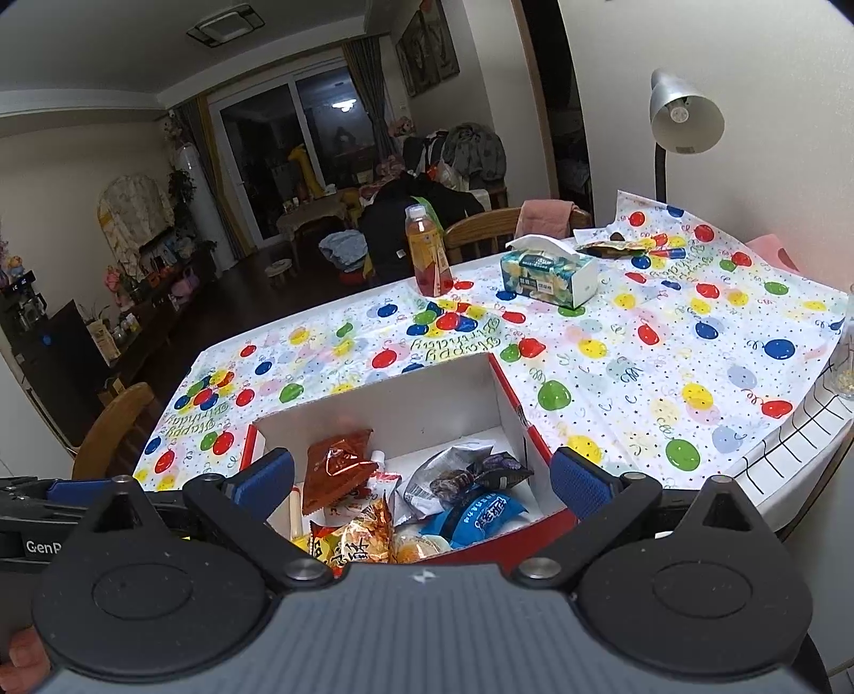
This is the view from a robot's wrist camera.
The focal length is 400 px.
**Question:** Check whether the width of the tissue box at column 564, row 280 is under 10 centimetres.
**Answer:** Yep.

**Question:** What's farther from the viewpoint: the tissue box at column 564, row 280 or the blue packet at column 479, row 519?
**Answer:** The tissue box.

